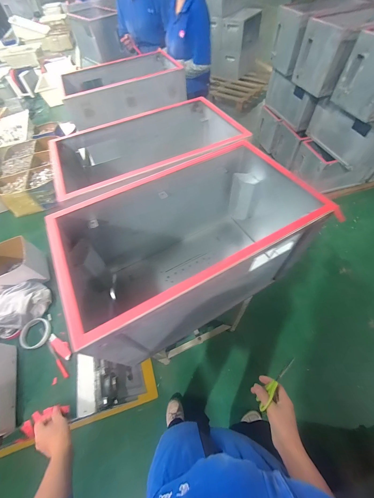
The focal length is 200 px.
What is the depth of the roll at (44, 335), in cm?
60.8
